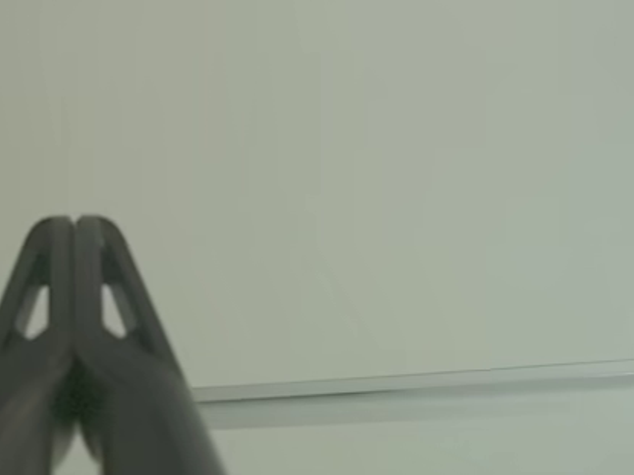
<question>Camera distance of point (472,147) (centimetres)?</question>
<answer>78.4 cm</answer>
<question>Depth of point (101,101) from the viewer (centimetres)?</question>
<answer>65.7 cm</answer>
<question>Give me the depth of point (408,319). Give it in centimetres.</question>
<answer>91.2 cm</answer>
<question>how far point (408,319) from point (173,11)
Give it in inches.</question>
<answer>18.1 in</answer>
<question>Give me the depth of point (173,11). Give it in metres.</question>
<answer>0.624 m</answer>
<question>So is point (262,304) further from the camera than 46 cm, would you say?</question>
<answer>Yes</answer>
